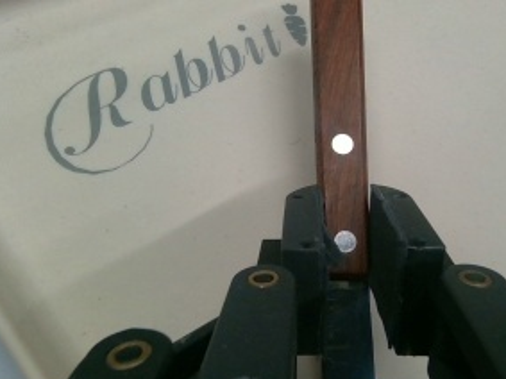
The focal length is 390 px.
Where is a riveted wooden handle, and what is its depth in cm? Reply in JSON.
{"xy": [344, 124], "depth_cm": 9.4}
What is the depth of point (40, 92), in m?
0.114
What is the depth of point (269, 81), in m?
0.138
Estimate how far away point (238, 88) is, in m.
0.134
